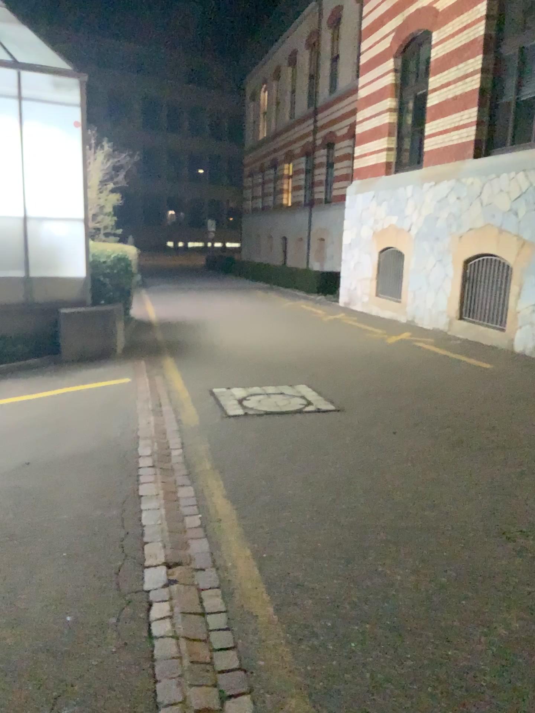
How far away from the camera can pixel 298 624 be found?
240 cm

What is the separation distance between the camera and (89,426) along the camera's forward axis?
4773 mm

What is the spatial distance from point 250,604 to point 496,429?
306 centimetres

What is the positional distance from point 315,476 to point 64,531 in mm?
1602

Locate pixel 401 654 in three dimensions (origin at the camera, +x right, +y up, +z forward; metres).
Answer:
(0.50, -1.14, 2.22)

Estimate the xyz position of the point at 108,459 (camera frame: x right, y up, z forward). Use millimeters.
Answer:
(-1081, -760, 4078)

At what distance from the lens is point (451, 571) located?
2785mm

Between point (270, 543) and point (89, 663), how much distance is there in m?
1.13

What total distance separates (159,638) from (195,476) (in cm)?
164

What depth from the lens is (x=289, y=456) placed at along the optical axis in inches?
168

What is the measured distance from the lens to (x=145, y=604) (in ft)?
8.16

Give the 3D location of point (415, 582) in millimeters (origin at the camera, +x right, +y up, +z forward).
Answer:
(673, -1057, 2693)

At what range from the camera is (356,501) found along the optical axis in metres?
3.55

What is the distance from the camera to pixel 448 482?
3.83 meters

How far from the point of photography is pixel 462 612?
8.11 ft

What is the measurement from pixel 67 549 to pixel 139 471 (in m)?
0.97

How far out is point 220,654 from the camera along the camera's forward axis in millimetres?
2213
